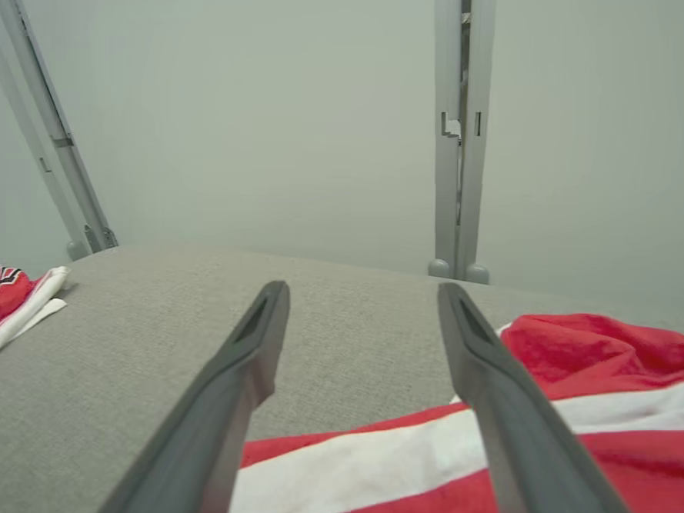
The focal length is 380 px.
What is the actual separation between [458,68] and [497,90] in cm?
6.5

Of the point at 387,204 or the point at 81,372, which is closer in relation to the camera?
the point at 81,372

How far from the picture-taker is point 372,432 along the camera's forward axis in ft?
0.675

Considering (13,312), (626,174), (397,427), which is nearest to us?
(397,427)

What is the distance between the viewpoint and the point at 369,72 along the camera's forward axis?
60.7cm

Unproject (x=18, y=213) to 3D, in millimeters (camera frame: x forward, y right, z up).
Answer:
(894, -760, 102)

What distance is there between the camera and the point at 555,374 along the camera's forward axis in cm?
23.5

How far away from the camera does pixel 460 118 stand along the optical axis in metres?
0.583

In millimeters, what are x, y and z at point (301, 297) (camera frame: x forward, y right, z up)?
(394, -40, -43)

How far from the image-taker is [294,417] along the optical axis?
0.255 metres

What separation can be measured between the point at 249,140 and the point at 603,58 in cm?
59.6

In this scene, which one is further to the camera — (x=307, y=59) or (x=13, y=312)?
(x=307, y=59)

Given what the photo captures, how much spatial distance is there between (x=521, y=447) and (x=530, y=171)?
0.590m

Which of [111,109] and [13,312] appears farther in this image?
[111,109]

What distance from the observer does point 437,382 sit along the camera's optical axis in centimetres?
26.7

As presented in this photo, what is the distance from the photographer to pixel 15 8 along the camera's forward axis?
2.804 ft

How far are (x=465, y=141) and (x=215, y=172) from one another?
53.5 centimetres

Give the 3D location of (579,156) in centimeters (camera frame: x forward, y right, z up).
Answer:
(53.0, 33.9, 14.2)

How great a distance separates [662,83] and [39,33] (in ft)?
4.032

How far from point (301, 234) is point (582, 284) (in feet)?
1.744

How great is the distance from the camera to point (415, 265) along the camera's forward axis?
73.0 cm

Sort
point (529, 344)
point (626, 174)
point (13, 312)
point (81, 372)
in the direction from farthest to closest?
point (626, 174) > point (13, 312) > point (81, 372) > point (529, 344)

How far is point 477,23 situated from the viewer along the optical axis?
1.697 ft
